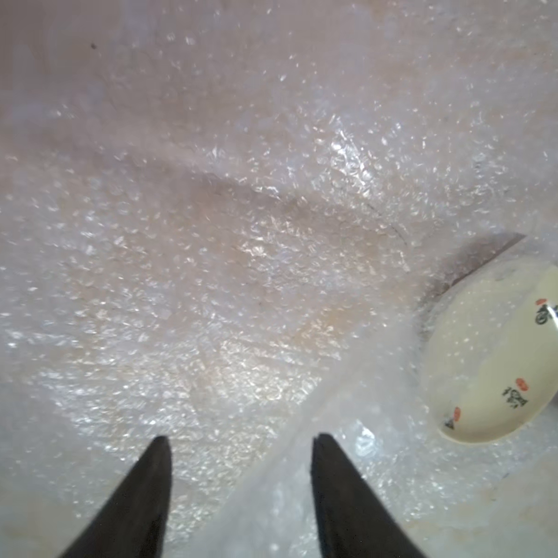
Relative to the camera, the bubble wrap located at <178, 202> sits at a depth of 18.9 cm.
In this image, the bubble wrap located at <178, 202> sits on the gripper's left.
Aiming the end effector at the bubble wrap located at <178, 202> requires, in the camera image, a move up.
